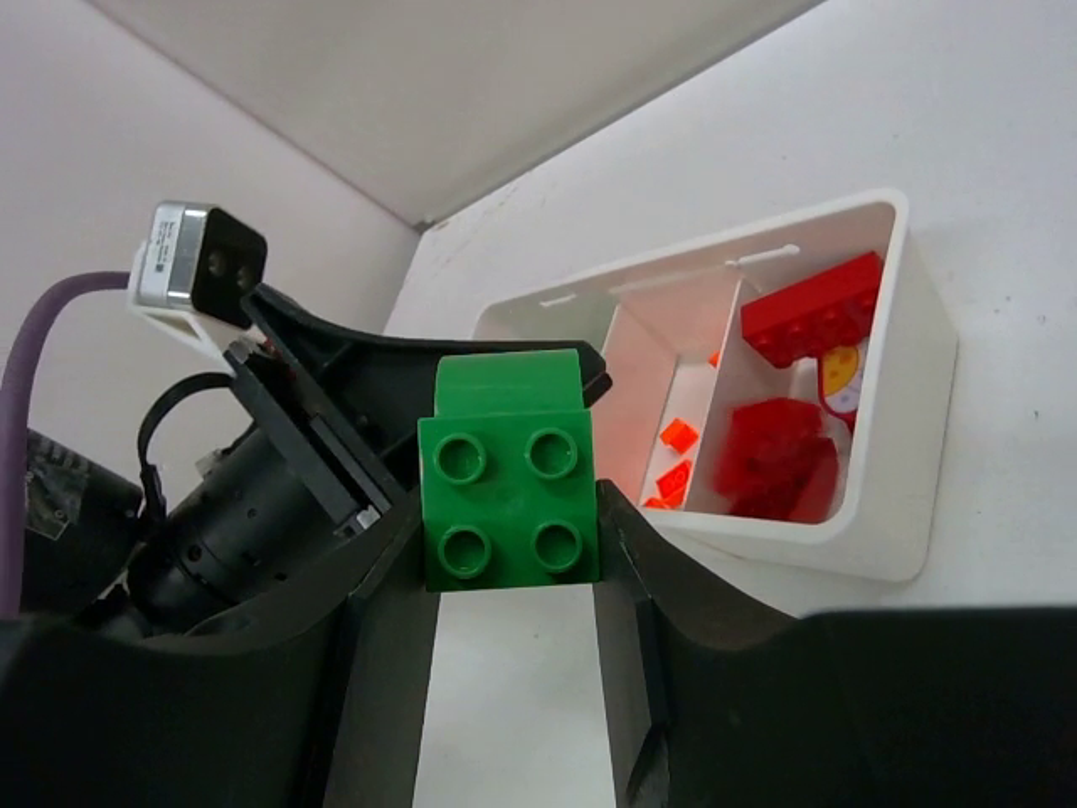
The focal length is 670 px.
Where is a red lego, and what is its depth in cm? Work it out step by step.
Location: (825, 312)
Edge pixels: (804, 281), (832, 348)
Apparent size = sqrt((832 - 804)^2 + (348 - 281)^2) = 73 px
Physical size ≈ 3.3 cm
Distance = focal length * physical size / apparent size = 670 * 3.3 / 73 = 30.3 cm
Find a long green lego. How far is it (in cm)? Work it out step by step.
Location: (510, 509)
Edge pixels: (423, 475), (593, 465)
Apparent size = sqrt((593 - 423)^2 + (475 - 465)^2) = 170 px
Physical size ≈ 3.2 cm
Distance = focal length * physical size / apparent size = 670 * 3.2 / 170 = 12.6 cm
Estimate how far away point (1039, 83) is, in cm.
32.7
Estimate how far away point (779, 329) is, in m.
0.299
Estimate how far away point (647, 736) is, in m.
0.068
